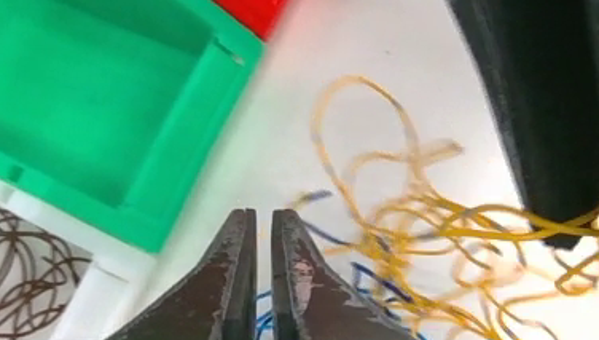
What's the distance to the spot at (458, 171) from the camera position in centimetres? Roughly is fine.
35
From the camera, how far is the spot at (289, 320) in centimetres? Roughly is fine.
9
Determine the distance from the spot at (279, 106) to the spot at (289, 320). (Unit: centimetres) Roughly is fine.
29
Which of the spot at (595, 273) and the spot at (391, 32) is at the front, depth-wise?
spot at (595, 273)
Along the viewing direction, how far away is the spot at (279, 106) in centimetres? Roughly is fine.
37
Estimate the distance that separates the spot at (595, 273) and the spot at (458, 171). (Unit: centimetres) Roughly is fine.
8
does the spot at (34, 326) exceed 20 cm in distance from the camera
yes
Calculate the distance from the spot at (190, 91) to the spot at (391, 32). (Unit: centimetres) Roughly is fine.
12
